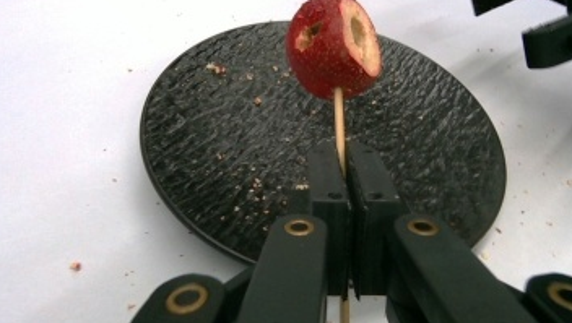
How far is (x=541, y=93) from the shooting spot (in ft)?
0.920

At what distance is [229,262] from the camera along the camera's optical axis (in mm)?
168

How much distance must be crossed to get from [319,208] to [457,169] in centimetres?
14.9

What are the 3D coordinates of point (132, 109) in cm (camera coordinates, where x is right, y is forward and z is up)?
(-9.7, 22.7, 3.3)

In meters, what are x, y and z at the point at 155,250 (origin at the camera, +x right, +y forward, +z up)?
(-0.061, 0.169, -0.042)

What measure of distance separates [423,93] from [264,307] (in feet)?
0.734

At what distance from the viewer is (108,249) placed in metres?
0.168

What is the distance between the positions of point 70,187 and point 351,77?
0.166 meters

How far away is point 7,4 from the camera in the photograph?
29.4cm

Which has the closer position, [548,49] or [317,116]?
[548,49]

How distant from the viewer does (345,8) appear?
82 millimetres

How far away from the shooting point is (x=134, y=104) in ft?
0.755

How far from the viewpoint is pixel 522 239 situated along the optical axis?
0.188 meters

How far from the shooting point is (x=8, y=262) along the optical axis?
0.527 ft

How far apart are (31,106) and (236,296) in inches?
8.74

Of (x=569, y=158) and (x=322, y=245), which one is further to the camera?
(x=569, y=158)

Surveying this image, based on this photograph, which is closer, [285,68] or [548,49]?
[548,49]
